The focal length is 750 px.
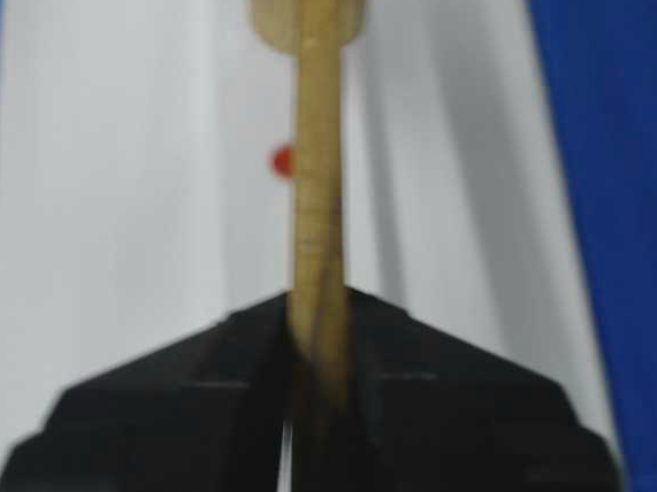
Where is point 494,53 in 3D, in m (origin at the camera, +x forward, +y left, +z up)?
(0.331, -0.073, 0.085)

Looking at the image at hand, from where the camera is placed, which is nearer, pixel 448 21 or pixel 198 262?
pixel 198 262

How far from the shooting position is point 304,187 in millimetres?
132

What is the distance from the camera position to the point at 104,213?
282mm

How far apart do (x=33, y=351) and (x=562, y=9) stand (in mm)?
269

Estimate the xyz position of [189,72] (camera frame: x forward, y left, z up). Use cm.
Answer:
(30.8, 5.7, 7.1)

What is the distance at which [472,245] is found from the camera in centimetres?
29.4

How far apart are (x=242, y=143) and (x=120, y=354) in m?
0.092

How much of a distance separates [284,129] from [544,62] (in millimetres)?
123

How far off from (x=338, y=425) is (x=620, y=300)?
0.209 meters

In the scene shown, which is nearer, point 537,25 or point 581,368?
point 581,368

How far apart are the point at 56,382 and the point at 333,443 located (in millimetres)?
168

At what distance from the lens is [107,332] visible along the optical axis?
0.869 ft

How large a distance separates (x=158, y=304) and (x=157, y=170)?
2.14 inches

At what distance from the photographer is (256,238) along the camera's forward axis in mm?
276

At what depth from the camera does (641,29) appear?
1.134 feet

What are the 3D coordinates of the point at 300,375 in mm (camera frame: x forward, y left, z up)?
(122, 5, -21)

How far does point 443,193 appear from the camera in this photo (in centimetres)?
30.1

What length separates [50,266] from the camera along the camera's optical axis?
272 millimetres

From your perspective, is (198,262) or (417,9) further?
(417,9)

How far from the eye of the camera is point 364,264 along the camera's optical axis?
282 millimetres
